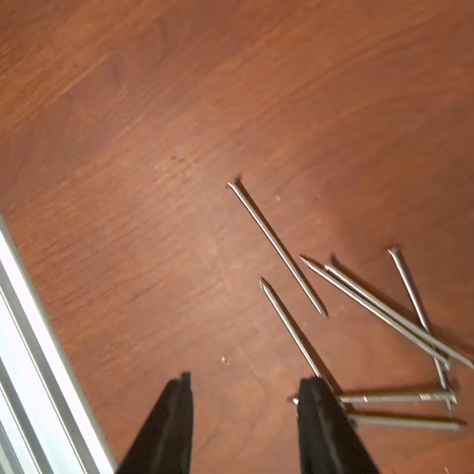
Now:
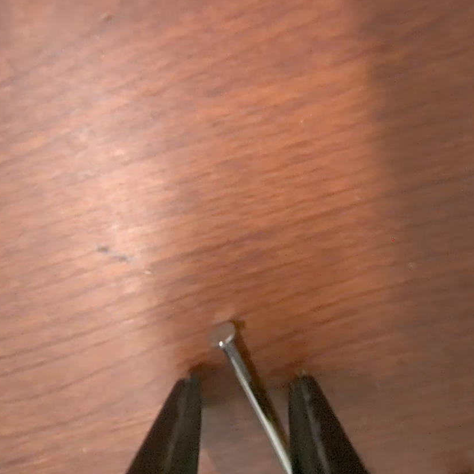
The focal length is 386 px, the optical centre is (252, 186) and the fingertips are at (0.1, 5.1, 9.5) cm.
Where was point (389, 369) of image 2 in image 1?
[322, 186]
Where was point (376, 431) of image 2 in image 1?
[327, 226]
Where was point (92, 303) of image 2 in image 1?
[172, 187]
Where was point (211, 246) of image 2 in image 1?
[219, 142]
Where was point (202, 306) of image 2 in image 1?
[222, 174]
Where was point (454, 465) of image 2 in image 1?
[381, 239]
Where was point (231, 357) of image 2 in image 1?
[239, 197]
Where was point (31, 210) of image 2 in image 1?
[142, 147]
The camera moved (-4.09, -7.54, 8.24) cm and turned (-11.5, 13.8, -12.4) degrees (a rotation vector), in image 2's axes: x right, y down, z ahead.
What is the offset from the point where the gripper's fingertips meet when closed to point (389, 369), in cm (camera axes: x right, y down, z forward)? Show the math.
Same point in image 1: (322, 186)
Lens distortion: small
With the camera's turn undone = (322, 186) rotated by (11.5, -13.8, 12.4) degrees = (236, 113)
Shift in y = 113 − 369 = -256 px
Pixels from centre = 113 − 186 = -73 px
Depth = (focal length × move down − pixels from centre × move ahead) / shift = (386 × (-7.54) − (-73) × 8.24) / (-256) = (-2910.44 − (-601.52)) / (-256) = -2308.92 / (-256) = 9.0 cm
Right of the camera ≈ 3.2 cm
Down from the camera ≈ 4.0 cm
Offset = (right, down, depth) − fingertips = (3.2, 4.0, 9.0) − (0.1, 5.1, 9.5) = (3.1, -1.1, -0.5) cm
Between the fingers? maybe
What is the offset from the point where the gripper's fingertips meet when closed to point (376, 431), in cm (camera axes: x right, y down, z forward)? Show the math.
Same point in image 1: (327, 226)
Lens distortion: small
With the camera's turn undone = (327, 226) rotated by (11.5, -13.8, 12.4) degrees = (232, 153)
Shift in y = 153 − 431 = -278 px
Pixels from centre = 153 − 186 = -33 px
Depth = (focal length × move down − pixels from centre × move ahead) / shift = (386 × (-7.54) − (-33) × 8.24) / (-278) = (-2910.44 − (-271.92)) / (-278) = -2638.52 / (-278) = 9.5 cm
Right of the camera ≈ 3.1 cm
Down from the camera ≈ 5.6 cm
Offset = (right, down, depth) − fingertips = (3.1, 5.6, 9.5) − (0.1, 5.1, 9.5) = (3.0, 0.5, 0.0) cm
Between the fingers? maybe
